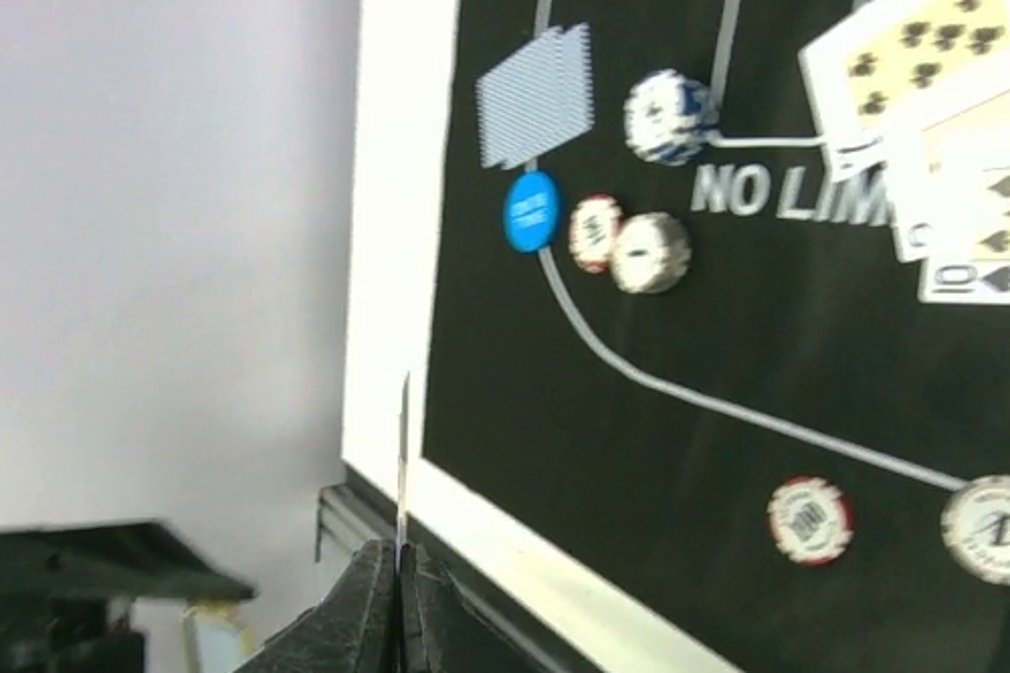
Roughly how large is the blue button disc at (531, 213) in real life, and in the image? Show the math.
True size: about 5.0 cm
Edge pixels: (531, 172), (531, 251)
Size in the image = 251 - 172 = 79 px
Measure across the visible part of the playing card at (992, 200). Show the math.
True size: about 6.4 cm
Edge pixels: (992, 126), (992, 304)
Size in the image = 304 - 126 = 178 px
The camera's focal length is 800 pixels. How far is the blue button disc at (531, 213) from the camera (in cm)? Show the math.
Distance from the camera = focal length * true size / size in the image = 800 * 5.0 / 79 = 50.6 cm
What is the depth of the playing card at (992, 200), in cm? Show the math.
Distance from the camera = focal length * true size / size in the image = 800 * 6.4 / 178 = 28.8 cm
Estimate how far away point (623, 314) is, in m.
0.46
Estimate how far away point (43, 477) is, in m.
0.76
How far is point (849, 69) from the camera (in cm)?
32.8
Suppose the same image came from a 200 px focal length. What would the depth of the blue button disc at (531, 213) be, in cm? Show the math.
Distance from the camera = focal length * true size / size in the image = 200 * 5.0 / 79 = 12.7 cm
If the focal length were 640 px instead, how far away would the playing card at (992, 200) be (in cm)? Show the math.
Distance from the camera = focal length * true size / size in the image = 640 * 6.4 / 178 = 23.0 cm
